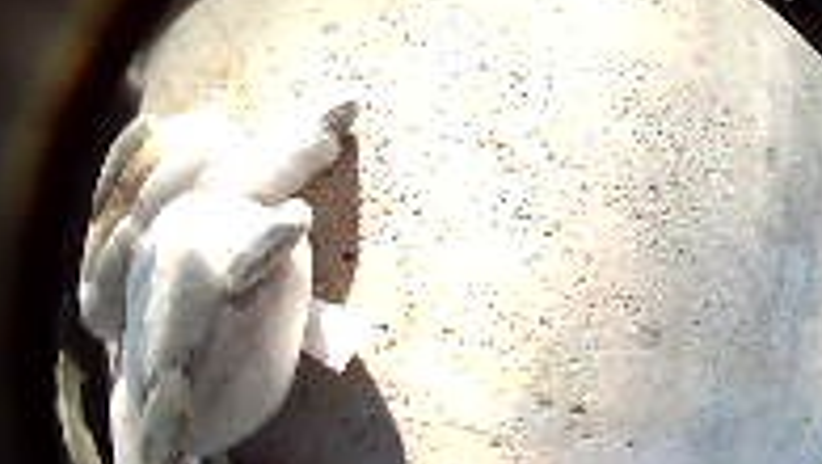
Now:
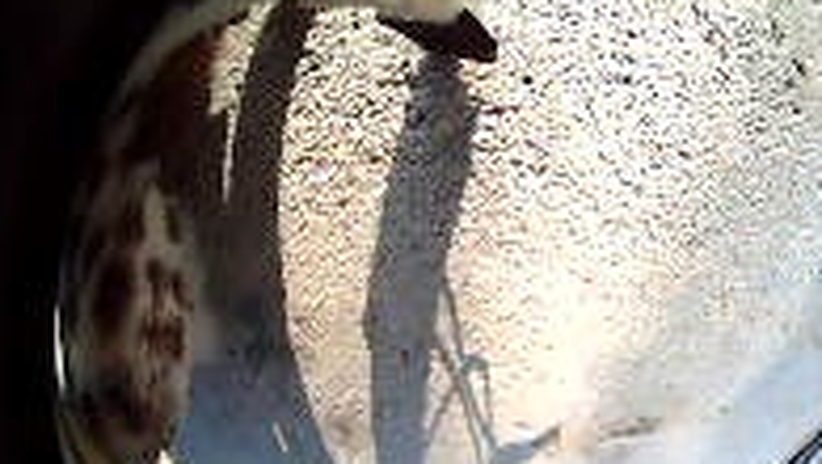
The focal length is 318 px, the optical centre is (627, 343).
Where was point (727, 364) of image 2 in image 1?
out of view
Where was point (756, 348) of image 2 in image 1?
out of view
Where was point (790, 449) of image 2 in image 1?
out of view
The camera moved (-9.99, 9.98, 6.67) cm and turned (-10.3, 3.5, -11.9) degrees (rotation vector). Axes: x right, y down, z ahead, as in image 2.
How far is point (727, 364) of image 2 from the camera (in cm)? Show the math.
Same point in image 1: out of view, so can't triangulate
Depth ≈ 15.6 cm
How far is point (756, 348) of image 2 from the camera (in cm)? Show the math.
Same point in image 1: out of view, so can't triangulate
Depth ≈ 15.9 cm
